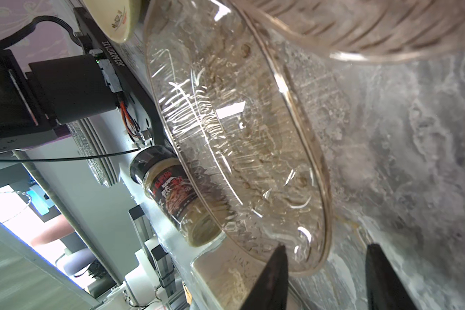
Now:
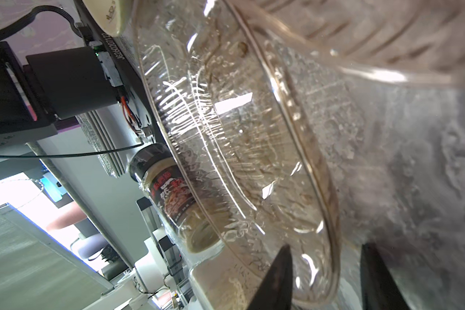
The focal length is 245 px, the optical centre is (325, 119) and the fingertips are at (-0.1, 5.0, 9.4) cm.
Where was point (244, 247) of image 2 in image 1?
[243, 235]
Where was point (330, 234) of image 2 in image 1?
[323, 210]
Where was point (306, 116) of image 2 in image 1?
[302, 105]
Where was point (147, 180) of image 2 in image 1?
[148, 180]
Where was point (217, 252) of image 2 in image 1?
[217, 245]
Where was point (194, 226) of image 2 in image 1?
[195, 220]
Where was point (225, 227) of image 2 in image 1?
[226, 219]
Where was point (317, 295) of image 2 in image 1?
[311, 265]
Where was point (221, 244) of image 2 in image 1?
[220, 237]
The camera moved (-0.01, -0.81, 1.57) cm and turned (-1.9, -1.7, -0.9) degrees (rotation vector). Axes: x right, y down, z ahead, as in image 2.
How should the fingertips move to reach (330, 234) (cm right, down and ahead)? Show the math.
Same point in image 1: (323, 210)
Lens distortion: small
With the camera's turn undone = (323, 210) rotated by (1.9, 1.7, 0.9) degrees = (329, 201)
Disparity in y = 201 - 234 = -33 px
Pixels from centre = 201 - 119 = 82 px
Depth = (focal length * move down - pixels from centre * move ahead) / disparity = (245 * (-0.81) - 82 * 1.57) / (-33) = (-198.45 - 128.74) / (-33) = -327.19 / (-33) = 9.9 cm
Right of the camera ≈ 0.2 cm
Down from the camera ≈ 4.4 cm
From the fingertips = (right, down, depth) - fingertips = (0.2, 4.4, 9.9) - (-0.1, 5.0, 9.4) = (0.3, -0.6, 0.5) cm
If I closed now, would that point be between the fingertips? maybe
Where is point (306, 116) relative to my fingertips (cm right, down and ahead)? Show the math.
Same point in image 1: (302, 105)
Lens distortion: small
With the camera's turn undone = (302, 105) rotated by (1.9, 1.7, 0.9) degrees = (310, 97)
Disparity in y = 97 - 116 = -19 px
Pixels from centre = 97 - 119 = -22 px
Depth = (focal length * move down - pixels from centre * move ahead) / disparity = (245 * (-0.81) - (-22) * 1.57) / (-19) = (-198.45 - (-34.54)) / (-19) = -163.91 / (-19) = 8.6 cm
Right of the camera = (x - centre x) * depth / focal length = (306 - 325) * 8.6 / 245 = -0.7 cm
Down from the camera = (y - centre y) * depth / focal length = (116 - 119) * 8.6 / 245 = -0.1 cm
From the fingertips = (right, down, depth) - fingertips = (-0.7, -0.1, 8.6) - (-0.1, 5.0, 9.4) = (-0.6, -5.1, -0.8) cm
If I closed now, would that point be between the fingertips? no
